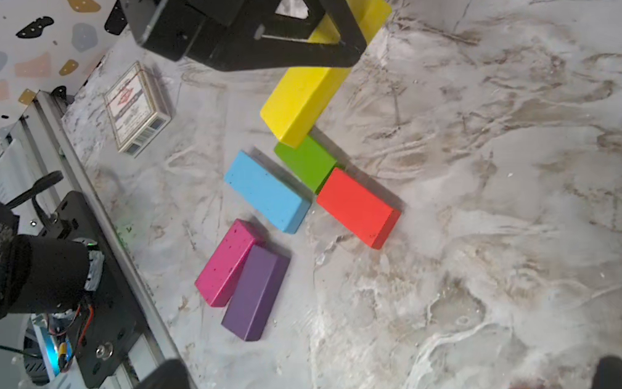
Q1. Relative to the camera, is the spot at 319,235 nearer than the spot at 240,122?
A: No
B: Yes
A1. B: Yes

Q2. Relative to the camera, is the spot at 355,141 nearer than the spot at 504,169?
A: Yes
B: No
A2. B: No

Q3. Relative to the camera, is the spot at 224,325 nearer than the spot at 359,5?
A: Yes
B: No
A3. B: No

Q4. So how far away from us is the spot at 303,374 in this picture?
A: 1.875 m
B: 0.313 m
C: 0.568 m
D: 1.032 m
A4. B: 0.313 m

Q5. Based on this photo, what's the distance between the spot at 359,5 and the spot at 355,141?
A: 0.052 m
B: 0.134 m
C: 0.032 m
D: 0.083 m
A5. B: 0.134 m

